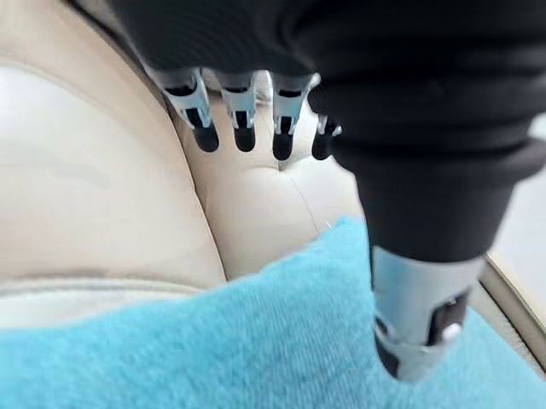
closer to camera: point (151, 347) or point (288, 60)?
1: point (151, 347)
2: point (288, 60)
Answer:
2
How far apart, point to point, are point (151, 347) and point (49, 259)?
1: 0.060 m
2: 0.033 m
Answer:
1
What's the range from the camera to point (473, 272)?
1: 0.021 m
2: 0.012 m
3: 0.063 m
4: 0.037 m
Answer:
3
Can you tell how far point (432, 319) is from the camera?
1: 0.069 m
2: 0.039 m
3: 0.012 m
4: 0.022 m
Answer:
1
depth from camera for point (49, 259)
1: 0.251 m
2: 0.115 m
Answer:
2
